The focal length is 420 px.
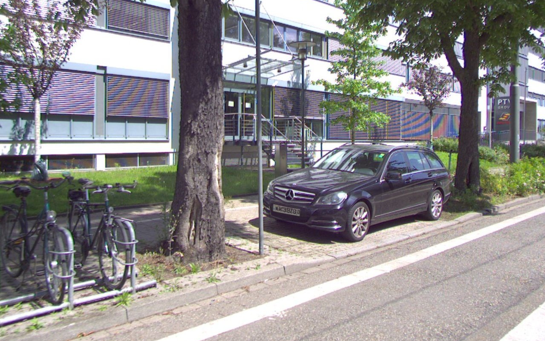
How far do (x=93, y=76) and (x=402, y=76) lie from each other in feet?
67.2

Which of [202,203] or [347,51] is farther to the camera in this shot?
[347,51]

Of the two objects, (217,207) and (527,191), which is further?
(527,191)

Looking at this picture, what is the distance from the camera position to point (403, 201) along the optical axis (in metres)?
7.76

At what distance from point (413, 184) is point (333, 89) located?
12.8 m

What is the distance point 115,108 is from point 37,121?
3.04 metres

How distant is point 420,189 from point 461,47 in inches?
227

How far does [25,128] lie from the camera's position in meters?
14.5

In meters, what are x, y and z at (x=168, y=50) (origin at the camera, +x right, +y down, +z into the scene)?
(-4.65, -5.14, 18.20)

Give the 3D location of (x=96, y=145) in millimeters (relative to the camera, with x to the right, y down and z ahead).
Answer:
(-7011, -957, 16294)

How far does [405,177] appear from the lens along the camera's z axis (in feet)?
25.7

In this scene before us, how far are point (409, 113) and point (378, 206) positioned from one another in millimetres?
27836

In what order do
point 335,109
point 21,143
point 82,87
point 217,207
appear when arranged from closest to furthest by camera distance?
1. point 217,207
2. point 21,143
3. point 82,87
4. point 335,109

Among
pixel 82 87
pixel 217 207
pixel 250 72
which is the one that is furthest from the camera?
pixel 250 72

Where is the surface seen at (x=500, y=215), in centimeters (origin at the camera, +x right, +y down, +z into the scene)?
(461, 86, 905)

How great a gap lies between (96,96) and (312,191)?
12.6 meters

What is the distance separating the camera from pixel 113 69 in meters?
16.5

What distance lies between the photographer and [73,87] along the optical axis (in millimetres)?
15457

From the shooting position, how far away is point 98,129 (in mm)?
16431

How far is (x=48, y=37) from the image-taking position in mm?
12380

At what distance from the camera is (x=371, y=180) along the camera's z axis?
23.2ft

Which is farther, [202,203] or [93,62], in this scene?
[93,62]

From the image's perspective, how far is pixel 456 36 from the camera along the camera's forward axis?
1139cm
